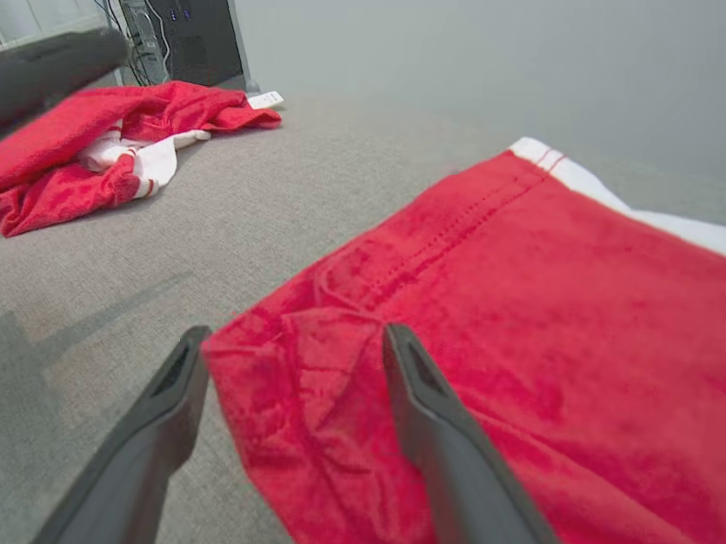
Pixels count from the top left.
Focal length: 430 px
### What's the range from the camera to pixel (282, 405)?
9.3 cm.

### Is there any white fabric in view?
Yes, there is some white fabric in view.

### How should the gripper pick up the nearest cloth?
Pinch the fabric gently between the two fingers, then lift it slowly.

### If I'm looking through this camera, how far away is the garment at (562, 317)?
The camera is 11.5 cm from the garment at (562, 317).

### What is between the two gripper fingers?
A corner of the nearer red cloth is between the fingers.

